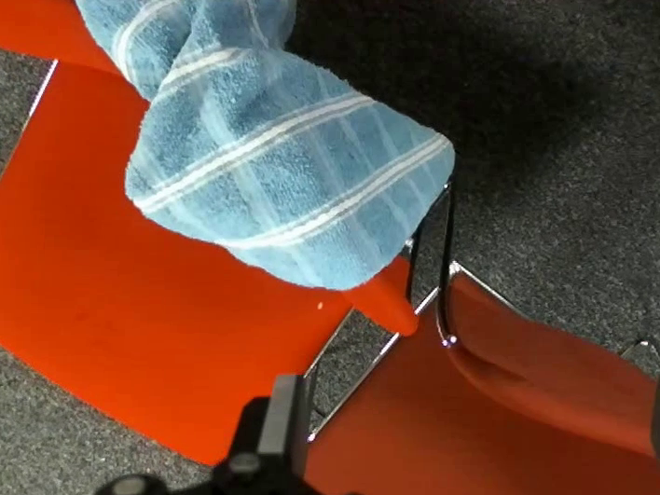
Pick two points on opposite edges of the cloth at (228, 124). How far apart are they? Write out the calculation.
True span: about 13.8 cm
Endpoints: (142, 212), (296, 57)
Span in pixels = sqrt((296 - 142)^2 + (212 - 57)^2) = 218 px
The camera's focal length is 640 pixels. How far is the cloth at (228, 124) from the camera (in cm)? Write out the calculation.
Depth = focal length * true span / span in pixels = 640 * 13.8 / 218 = 40.5 cm
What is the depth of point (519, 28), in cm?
102.7
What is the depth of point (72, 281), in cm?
78.4
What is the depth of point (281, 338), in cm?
78.3
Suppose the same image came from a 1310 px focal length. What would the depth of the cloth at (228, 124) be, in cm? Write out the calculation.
Depth = focal length * true span / span in pixels = 1310 * 13.8 / 218 = 82.9 cm
